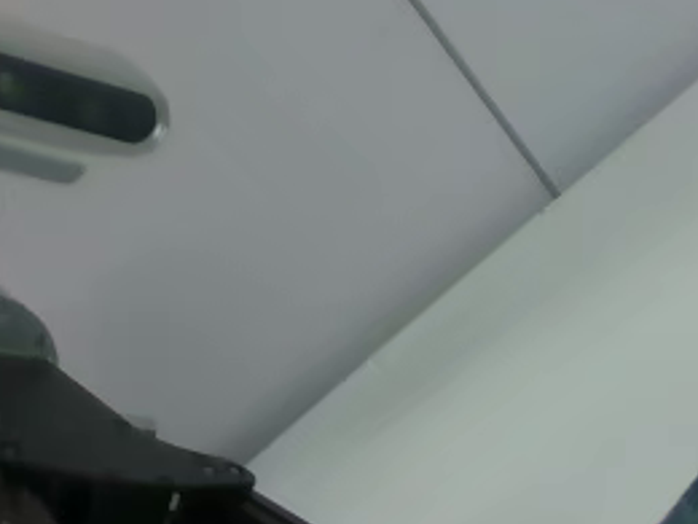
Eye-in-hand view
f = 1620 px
Find out if pixel (353, 361) is farther than 40 cm from the camera
True or false?
True.
At what distance from the camera does pixel (355, 111) appear, in centimeters? Round it. Tell me briefly.
About 87 cm from the camera.
Could you work out the distance between pixel (377, 165) and pixel (446, 219), in centimeters? Round it. Answer in a sentence.
I'd say 5 cm.
Measure the straight-line distance from pixel (618, 517) to pixel (457, 22). Measure in centimeters. Round it. Tell me briefly.
Around 38 cm.
Let me know the depth of pixel (366, 310). Measure in centimeters. Round it. Answer in a sentence.
It's roughly 89 cm from the lens.
Depth estimate for pixel (457, 22), please. Measure in centimeters. Round it. Tell me briefly.
Around 88 cm.
